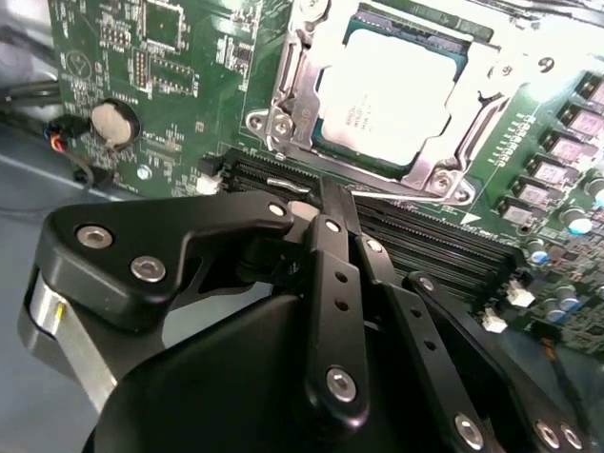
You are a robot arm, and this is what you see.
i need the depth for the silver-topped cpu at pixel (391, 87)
13.6 centimeters
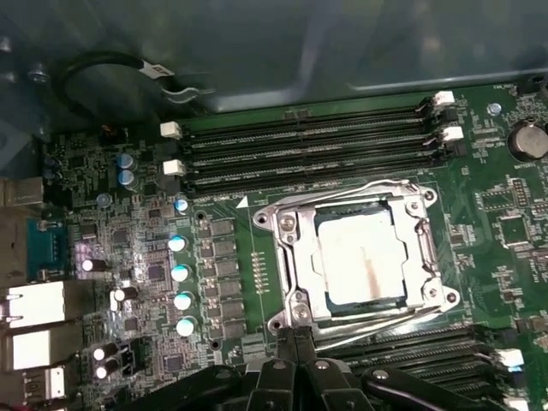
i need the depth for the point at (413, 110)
19.4 centimeters
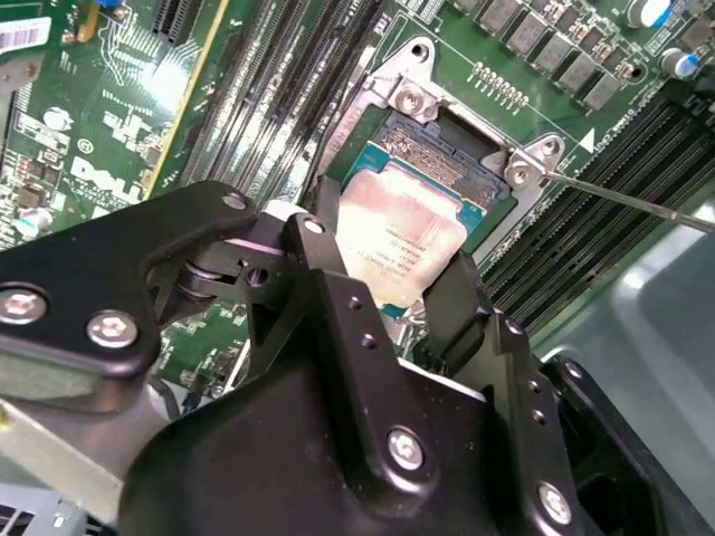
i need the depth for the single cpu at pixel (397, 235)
14.3 centimeters
